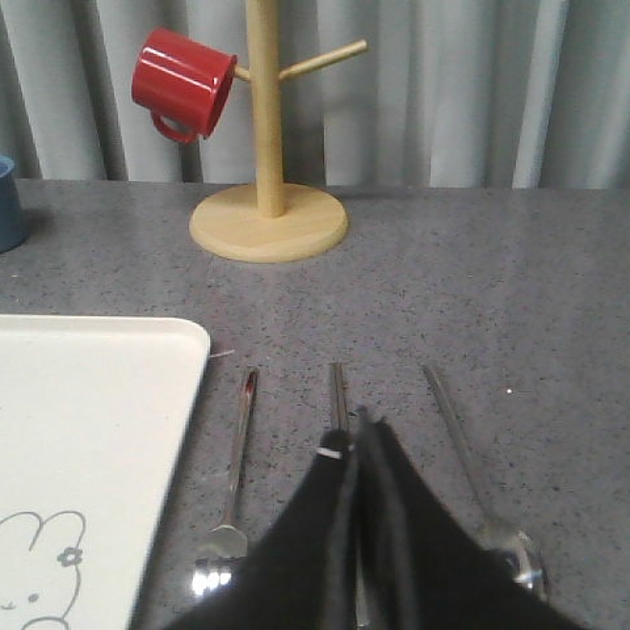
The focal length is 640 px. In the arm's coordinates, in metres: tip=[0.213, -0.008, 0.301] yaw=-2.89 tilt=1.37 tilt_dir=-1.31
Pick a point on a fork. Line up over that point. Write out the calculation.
Fork: pixel (239, 445)
Spot straight below the gripper: below the picture
Gap right in the picture ~ -0.076 m
Gap up in the picture ~ 0.196 m
Picture right, in the arm's axes = (cos(yaw), sin(yaw)) = (cos(-2.89), sin(-2.89)) = (-0.969, -0.249)
Picture up, in the arm's axes = (-sin(yaw), cos(yaw)) = (0.249, -0.969)
Move = gap right * picture right + gap up * picture up = -0.076 * (-0.969, -0.249) + 0.196 * (0.249, -0.969) = (0.122, -0.171) m
New position = tip + move = (0.213, -0.008) + (0.122, -0.171) = (0.335, -0.179) m
Distance to move = sqrt(0.122**2 + (-0.171)**2) = 0.210 m
Already lined up (within 0.02 m)? 0.210 >= 0.02, so no
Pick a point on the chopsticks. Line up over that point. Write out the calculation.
Chopsticks: pixel (337, 391)
Spot straight below the gripper: below the picture
Gap right in the picture ~ -0.019 m
Gap up in the picture ~ 0.246 m
Picture right, in the arm's axes = (cos(yaw), sin(yaw)) = (cos(-2.89), sin(-2.89)) = (-0.969, -0.249)
Picture up, in the arm's axes = (-sin(yaw), cos(yaw)) = (0.249, -0.969)
Move = gap right * picture right + gap up * picture up = -0.019 * (-0.969, -0.249) + 0.246 * (0.249, -0.969) = (0.080, -0.234) m
New position = tip + move = (0.213, -0.008) + (0.080, -0.234) = (0.293, -0.242) m
Distance to move = sqrt(0.080**2 + (-0.234)**2) = 0.247 m
Already lined up (within 0.02 m)? 0.247 >= 0.02, so no
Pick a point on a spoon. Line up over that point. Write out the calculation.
Spoon: pixel (458, 445)
Spot straight below the gripper: below the picture
Gap right in the picture ~ 0.053 m
Gap up in the picture ~ 0.199 m
Picture right, in the arm's axes = (cos(yaw), sin(yaw)) = (cos(-2.89), sin(-2.89)) = (-0.969, -0.249)
Picture up, in the arm's axes = (-sin(yaw), cos(yaw)) = (0.249, -0.969)
Move = gap right * picture right + gap up * picture up = 0.053 * (-0.969, -0.249) + 0.199 * (0.249, -0.969) = (-0.002, -0.206) m
New position = tip + move = (0.213, -0.008) + (-0.002, -0.206) = (0.211, -0.214) m
Distance to move = sqrt((-0.002)**2 + (-0.206)**2) = 0.206 m
Already lined up (within 0.02 m)? 0.206 >= 0.02, so no
